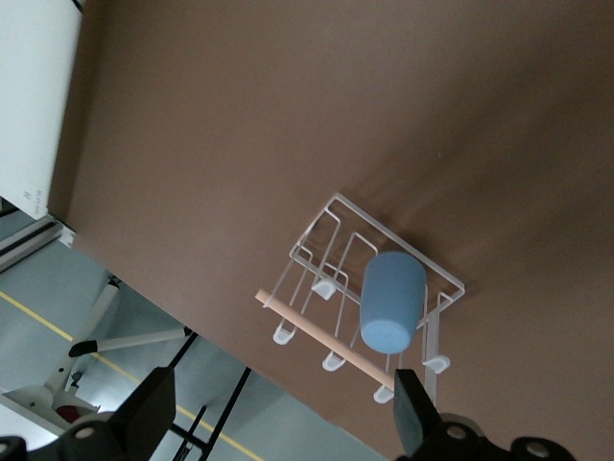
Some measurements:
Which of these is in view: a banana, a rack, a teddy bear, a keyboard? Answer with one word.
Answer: Rack
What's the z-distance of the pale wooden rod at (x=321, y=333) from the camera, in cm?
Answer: 40.0
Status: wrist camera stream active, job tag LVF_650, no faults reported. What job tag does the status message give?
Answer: LVF_650
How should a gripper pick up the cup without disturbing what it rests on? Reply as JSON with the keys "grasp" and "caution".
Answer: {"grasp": "close the fingers gently around the sides of the cup", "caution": "lift it clear of the wires slowly so the rack does not tip or drag"}
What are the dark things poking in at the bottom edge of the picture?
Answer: They are the black fingers of the gripper.
